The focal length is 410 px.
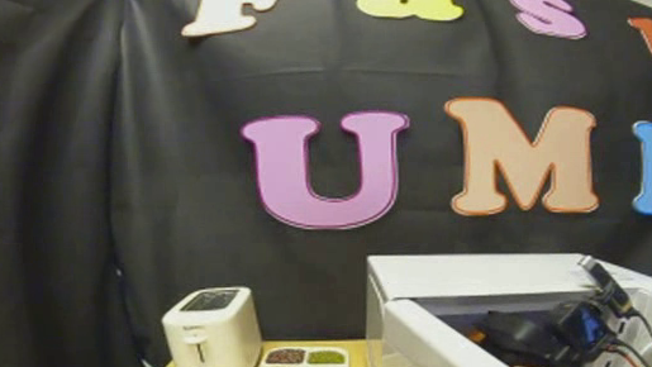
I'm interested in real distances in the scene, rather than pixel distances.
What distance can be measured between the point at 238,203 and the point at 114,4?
64.7 cm

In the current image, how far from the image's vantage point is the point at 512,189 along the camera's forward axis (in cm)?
78.3

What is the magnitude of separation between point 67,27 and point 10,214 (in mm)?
466

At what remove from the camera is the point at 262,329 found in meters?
0.80

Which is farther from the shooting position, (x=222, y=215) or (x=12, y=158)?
(x=222, y=215)

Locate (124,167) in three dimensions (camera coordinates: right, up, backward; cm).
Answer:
(-42.3, 5.9, -79.1)

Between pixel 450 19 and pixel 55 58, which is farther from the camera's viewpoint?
pixel 450 19

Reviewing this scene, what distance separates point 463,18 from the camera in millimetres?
808

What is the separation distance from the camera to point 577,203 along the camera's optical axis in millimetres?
784

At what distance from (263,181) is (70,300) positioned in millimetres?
486

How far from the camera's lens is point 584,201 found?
2.576 ft

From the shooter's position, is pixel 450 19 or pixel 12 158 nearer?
pixel 12 158

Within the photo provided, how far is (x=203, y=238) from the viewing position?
801 millimetres

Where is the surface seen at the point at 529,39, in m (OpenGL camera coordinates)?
(0.463, 0.411, -0.808)

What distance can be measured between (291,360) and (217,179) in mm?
438

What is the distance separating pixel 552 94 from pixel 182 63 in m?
0.80

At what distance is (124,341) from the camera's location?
2.593 feet

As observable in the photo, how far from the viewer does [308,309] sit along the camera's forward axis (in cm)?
80.1

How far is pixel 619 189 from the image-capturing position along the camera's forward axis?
0.79m

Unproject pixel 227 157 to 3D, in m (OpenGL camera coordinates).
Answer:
(-0.197, 0.065, -0.806)

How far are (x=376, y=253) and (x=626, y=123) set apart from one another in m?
0.74
